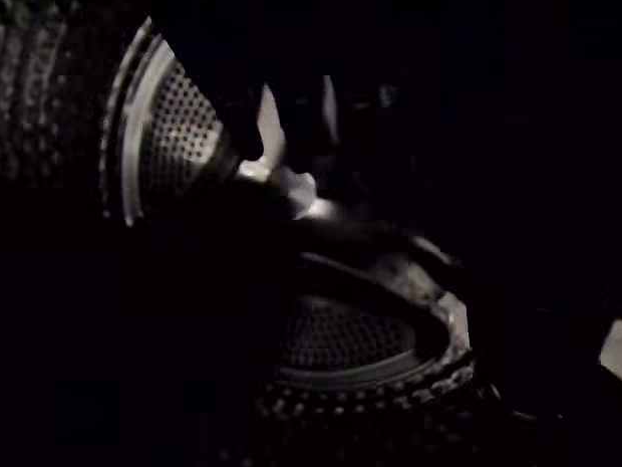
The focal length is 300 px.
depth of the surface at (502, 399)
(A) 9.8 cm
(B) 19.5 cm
A
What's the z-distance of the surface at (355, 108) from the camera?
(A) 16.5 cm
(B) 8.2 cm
B
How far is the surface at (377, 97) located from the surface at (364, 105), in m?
0.005 m
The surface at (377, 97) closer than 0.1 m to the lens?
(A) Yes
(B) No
A
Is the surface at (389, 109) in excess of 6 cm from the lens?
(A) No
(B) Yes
B
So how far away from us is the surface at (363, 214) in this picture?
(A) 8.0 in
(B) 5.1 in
A
